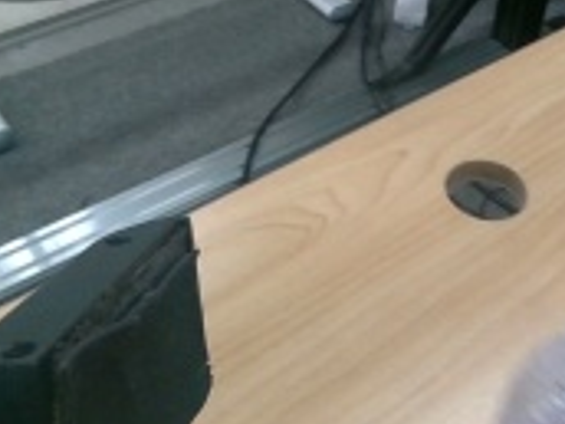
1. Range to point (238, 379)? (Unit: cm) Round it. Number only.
33
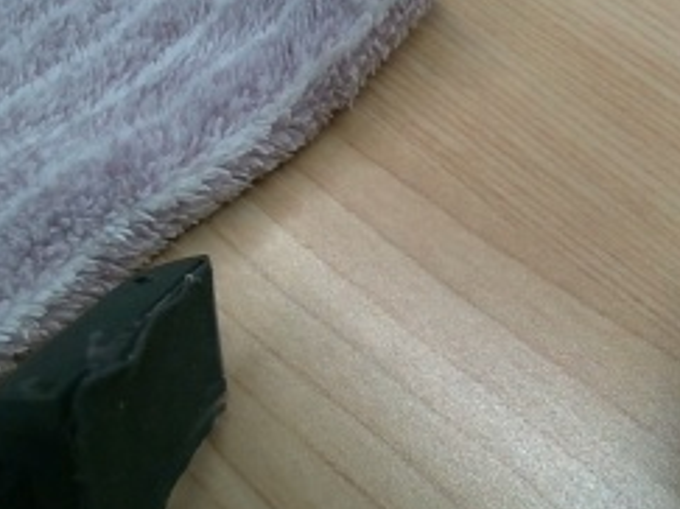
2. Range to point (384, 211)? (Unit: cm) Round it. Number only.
12
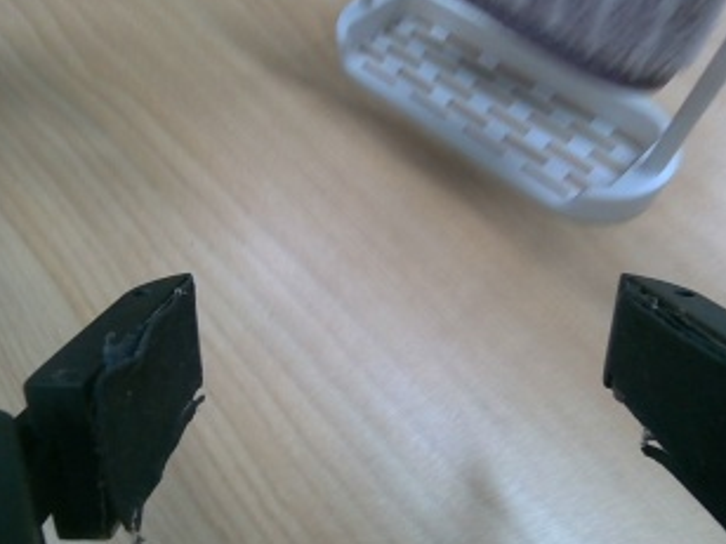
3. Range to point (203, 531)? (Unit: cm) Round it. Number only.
15
